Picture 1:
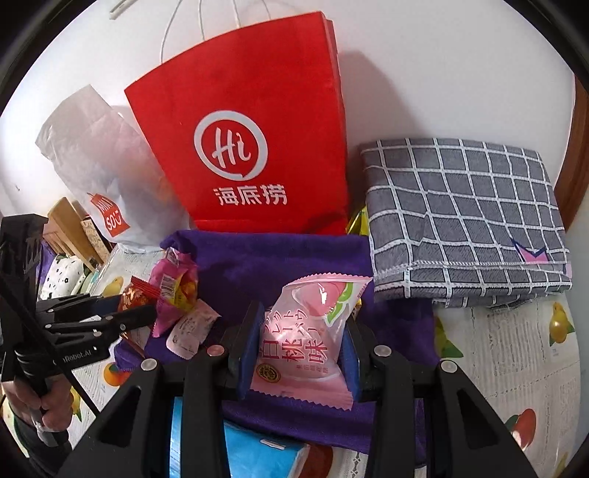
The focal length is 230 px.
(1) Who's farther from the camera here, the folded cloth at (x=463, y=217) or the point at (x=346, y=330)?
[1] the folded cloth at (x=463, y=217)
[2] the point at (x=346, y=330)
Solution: 1
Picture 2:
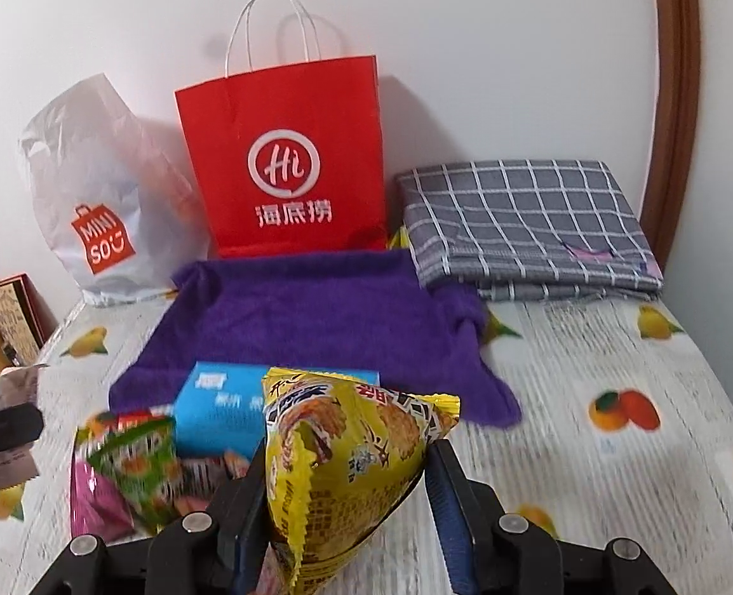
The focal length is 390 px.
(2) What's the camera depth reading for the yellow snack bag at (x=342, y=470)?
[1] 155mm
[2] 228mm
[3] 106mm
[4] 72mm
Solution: 4
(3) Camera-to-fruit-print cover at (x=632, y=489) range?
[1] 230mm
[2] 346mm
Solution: 1
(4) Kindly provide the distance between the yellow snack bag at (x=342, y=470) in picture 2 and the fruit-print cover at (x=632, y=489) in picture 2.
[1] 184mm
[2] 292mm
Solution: 2
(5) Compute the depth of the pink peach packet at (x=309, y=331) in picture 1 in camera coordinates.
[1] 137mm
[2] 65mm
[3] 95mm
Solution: 3
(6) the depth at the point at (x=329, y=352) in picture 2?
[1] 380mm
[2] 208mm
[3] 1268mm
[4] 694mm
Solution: 1
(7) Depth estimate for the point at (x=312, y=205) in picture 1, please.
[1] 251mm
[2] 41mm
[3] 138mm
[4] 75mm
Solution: 1
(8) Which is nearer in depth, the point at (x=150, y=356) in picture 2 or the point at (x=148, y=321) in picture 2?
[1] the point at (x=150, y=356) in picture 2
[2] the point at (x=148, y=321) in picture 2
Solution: 1
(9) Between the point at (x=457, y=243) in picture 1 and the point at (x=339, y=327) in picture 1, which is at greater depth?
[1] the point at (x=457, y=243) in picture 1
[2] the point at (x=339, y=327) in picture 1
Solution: 1
